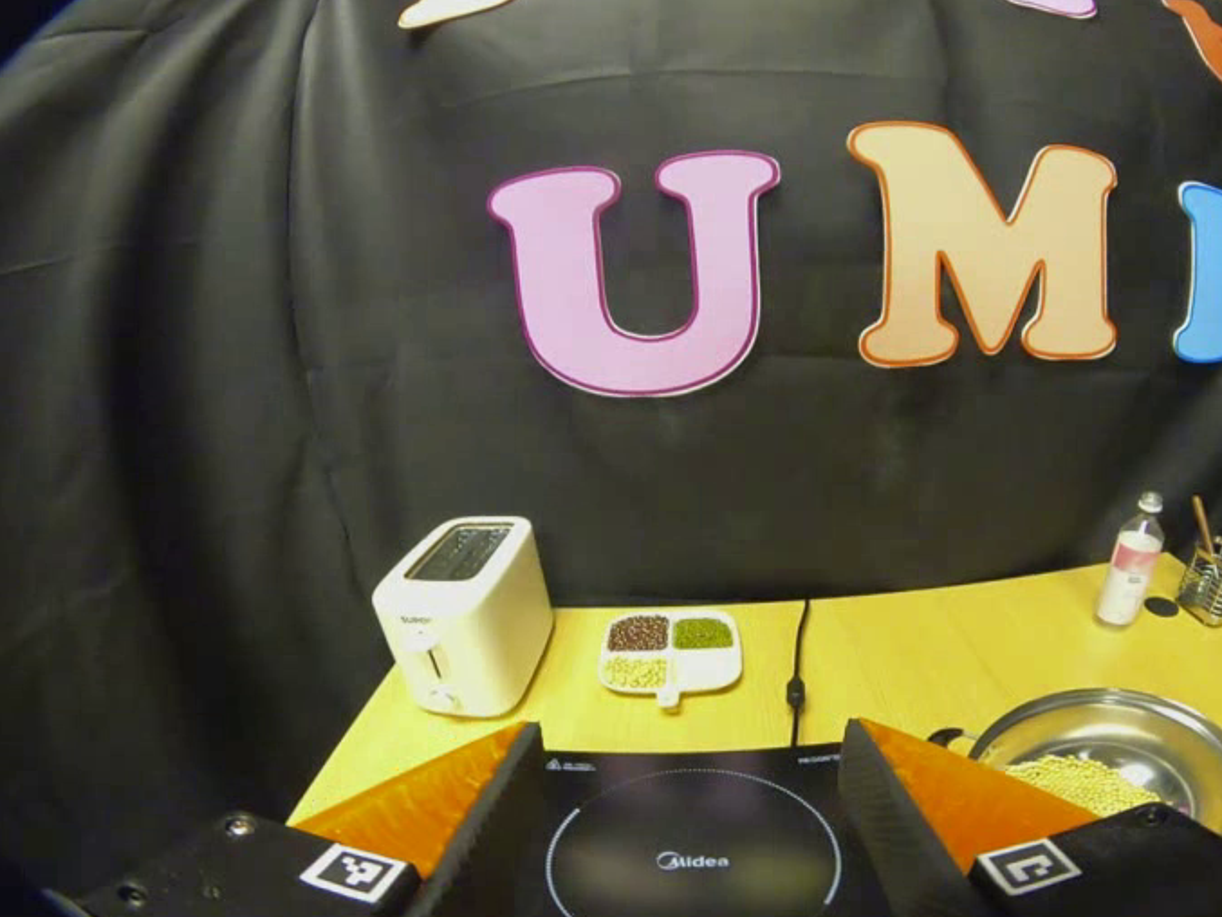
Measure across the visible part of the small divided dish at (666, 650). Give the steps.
Physical size ≈ 15.4 cm
Opposite edges: (599, 664), (740, 656)
Size in the image = √((740 - 599)² + (664 - 656)²) = 141 px
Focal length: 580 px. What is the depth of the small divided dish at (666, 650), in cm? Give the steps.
Distance = focal length × physical size / size in the image = 580 × 15.4 / 141 = 63.3 cm
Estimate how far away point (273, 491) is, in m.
0.590
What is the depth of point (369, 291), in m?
0.592
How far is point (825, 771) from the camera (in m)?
0.380
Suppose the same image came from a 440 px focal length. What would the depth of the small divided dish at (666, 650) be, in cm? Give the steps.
Distance = focal length × physical size / size in the image = 440 × 15.4 / 141 = 48.1 cm
